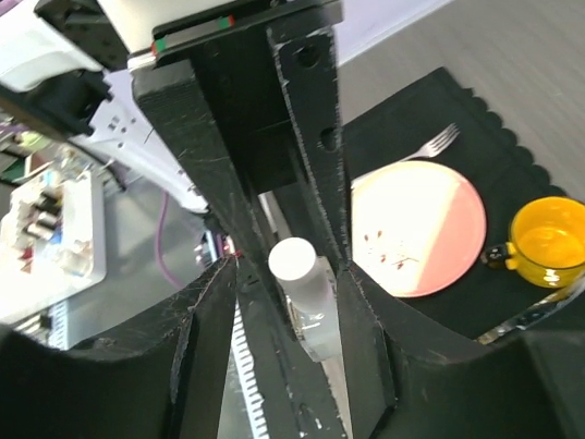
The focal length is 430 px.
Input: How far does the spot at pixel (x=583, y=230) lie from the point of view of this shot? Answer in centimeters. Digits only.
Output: 48.5
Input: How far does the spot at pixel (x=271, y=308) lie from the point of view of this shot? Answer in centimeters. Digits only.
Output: 66.0
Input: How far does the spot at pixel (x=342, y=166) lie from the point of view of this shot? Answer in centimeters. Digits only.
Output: 16.8
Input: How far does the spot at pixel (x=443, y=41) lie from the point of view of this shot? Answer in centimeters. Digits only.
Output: 74.0
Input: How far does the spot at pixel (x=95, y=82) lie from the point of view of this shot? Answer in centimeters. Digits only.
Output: 46.2
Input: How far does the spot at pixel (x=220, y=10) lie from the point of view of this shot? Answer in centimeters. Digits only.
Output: 14.7
